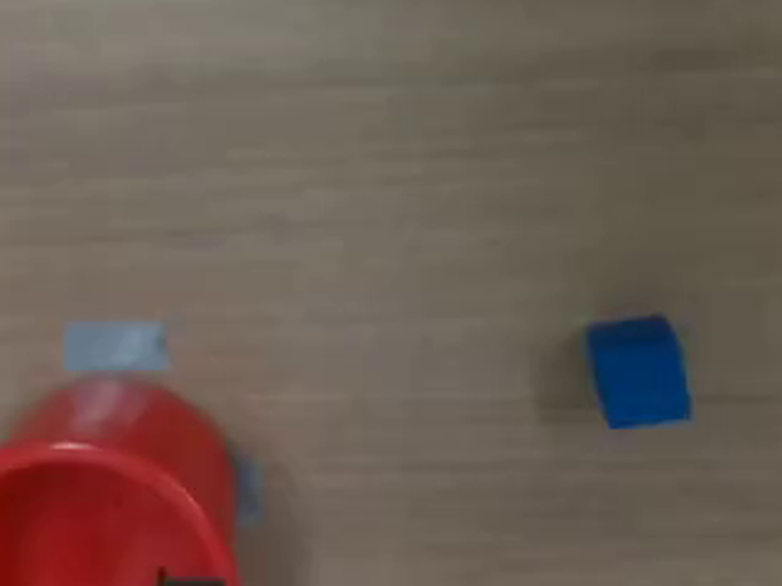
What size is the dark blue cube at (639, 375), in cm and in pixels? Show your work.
Real size: about 3.2 cm
Edge pixels: (629, 320), (648, 421)
Size in the image = sqrt((648 - 629)^2 + (421 - 320)^2) = 103 px
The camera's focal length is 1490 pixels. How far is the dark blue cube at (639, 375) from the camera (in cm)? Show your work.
Distance from the camera = focal length * real size / size in the image = 1490 * 3.2 / 103 = 46.3 cm
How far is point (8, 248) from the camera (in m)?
0.48
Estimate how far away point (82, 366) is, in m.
0.48
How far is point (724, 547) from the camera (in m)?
0.49
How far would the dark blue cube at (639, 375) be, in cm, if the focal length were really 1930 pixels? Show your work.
Distance from the camera = focal length * real size / size in the image = 1930 * 3.2 / 103 = 60.0 cm
